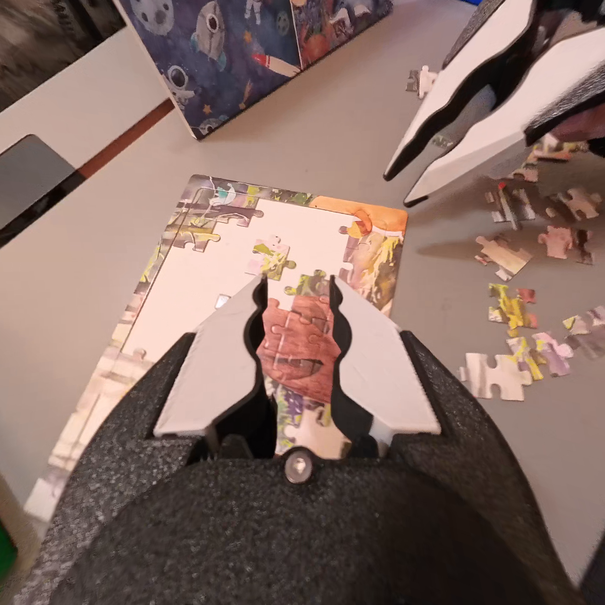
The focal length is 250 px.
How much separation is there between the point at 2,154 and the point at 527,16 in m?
0.48

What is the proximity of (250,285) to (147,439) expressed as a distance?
7.4 centimetres

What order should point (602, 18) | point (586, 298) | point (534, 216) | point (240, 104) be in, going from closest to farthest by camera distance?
point (602, 18)
point (586, 298)
point (534, 216)
point (240, 104)

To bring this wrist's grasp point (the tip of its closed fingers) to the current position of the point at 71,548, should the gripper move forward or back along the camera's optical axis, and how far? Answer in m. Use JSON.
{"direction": "back", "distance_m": 0.109}

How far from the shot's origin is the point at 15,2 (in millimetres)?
1687

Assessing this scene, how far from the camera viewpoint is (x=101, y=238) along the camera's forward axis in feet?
0.80

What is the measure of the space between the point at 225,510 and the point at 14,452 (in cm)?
25.6

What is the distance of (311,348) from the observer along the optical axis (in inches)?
7.78

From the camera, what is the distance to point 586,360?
0.596 ft

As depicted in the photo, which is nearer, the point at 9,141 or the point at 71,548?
the point at 71,548

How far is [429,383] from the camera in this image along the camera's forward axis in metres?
0.07

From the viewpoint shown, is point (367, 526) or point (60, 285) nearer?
point (367, 526)

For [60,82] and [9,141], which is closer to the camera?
[9,141]

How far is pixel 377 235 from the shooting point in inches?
8.85

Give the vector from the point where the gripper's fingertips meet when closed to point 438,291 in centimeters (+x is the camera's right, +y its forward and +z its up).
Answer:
(11.0, 5.3, -0.6)

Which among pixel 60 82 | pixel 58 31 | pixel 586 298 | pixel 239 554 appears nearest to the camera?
pixel 239 554

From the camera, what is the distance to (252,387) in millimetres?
72

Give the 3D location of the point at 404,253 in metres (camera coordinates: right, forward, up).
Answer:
(0.087, 0.218, 0.042)

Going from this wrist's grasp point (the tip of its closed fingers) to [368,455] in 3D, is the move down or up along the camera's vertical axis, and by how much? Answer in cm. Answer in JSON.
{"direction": "down", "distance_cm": 4.9}

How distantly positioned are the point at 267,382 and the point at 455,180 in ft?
0.60

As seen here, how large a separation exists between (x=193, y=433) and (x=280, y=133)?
29.7cm

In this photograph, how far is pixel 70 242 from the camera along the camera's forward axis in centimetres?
24.4

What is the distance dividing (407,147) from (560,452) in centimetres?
22.4

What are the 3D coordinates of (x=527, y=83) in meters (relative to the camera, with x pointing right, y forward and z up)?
(0.112, 0.126, 0.109)

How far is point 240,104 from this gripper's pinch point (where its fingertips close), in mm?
245

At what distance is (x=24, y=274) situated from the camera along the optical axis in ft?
0.77

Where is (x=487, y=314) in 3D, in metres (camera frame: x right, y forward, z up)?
(0.144, 0.197, -0.009)
